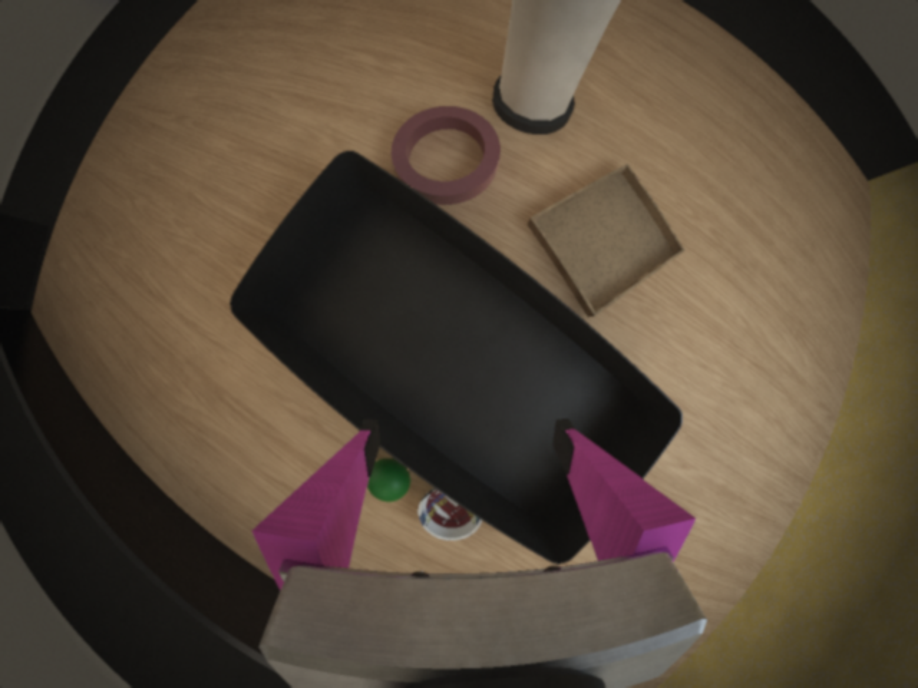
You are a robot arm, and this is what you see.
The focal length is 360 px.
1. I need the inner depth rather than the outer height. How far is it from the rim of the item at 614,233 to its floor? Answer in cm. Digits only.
1.7
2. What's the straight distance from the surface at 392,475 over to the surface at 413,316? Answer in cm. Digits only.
14.7
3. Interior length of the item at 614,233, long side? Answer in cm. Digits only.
12.5
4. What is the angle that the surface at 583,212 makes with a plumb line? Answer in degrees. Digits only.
90
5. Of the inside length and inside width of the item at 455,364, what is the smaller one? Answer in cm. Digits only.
16.3
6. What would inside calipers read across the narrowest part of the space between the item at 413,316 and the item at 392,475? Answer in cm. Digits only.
2.6
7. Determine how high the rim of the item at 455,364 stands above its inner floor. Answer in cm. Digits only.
8.3
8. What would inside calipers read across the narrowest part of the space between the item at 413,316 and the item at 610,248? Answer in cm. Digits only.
2.7
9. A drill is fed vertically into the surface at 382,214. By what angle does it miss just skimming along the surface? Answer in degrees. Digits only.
90
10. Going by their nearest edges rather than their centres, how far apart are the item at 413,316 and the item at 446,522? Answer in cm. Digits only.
0.4
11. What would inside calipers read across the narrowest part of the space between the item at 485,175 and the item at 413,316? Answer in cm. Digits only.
1.7
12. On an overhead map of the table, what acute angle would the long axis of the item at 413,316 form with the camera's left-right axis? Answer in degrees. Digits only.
38
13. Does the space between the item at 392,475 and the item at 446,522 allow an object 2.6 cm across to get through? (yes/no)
No
